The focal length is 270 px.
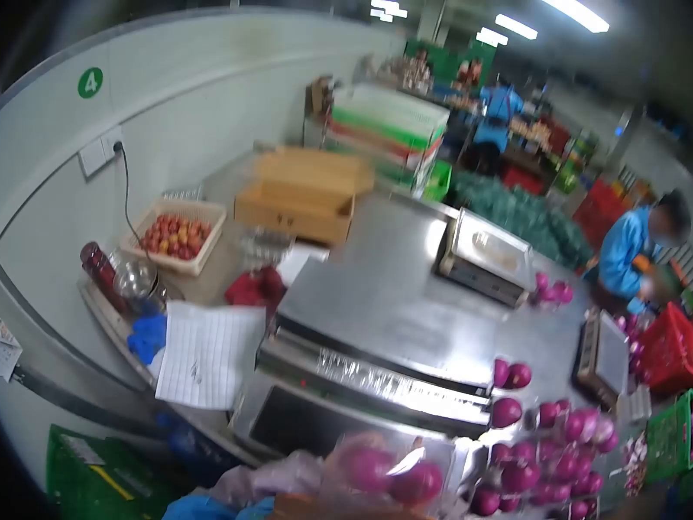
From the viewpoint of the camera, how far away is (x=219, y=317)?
0.636 meters

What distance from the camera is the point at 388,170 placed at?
4.544ft

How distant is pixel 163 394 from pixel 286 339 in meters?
0.365

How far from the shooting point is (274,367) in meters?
0.495

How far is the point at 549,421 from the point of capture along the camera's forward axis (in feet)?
1.532

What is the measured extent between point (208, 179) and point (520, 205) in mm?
2445

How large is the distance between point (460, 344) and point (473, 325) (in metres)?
0.069

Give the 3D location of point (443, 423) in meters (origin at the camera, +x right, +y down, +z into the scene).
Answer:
(0.185, 0.327, 0.431)

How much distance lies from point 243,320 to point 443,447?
569mm

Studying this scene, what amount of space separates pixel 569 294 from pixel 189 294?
139.6cm

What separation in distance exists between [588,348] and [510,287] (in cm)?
45.3

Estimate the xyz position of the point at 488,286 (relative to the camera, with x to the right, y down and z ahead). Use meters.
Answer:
(0.470, 0.092, 0.796)

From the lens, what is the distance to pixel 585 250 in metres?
1.902

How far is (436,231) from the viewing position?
3.473ft

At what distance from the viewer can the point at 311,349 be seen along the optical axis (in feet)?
1.592

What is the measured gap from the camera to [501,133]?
8.981 ft

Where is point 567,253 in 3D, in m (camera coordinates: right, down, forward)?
(1.934, -0.047, 1.751)

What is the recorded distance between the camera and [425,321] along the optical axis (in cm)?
57.1
